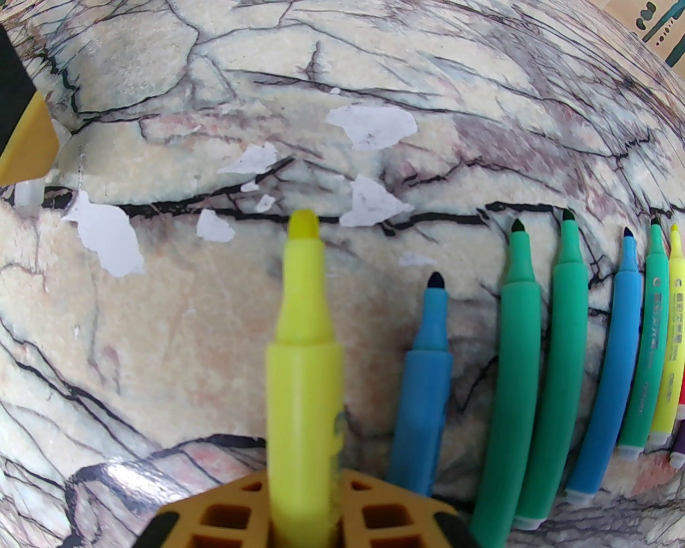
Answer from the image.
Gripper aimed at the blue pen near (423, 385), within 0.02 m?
nope
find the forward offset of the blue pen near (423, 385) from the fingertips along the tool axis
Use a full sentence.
Ignoring sideways offset, the blue pen near (423, 385) is ahead of the fingertips along the tool axis by 1.3 cm.
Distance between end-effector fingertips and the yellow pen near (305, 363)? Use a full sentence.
The yellow pen near (305, 363) lies roughly 4.7 cm from the fingertips.
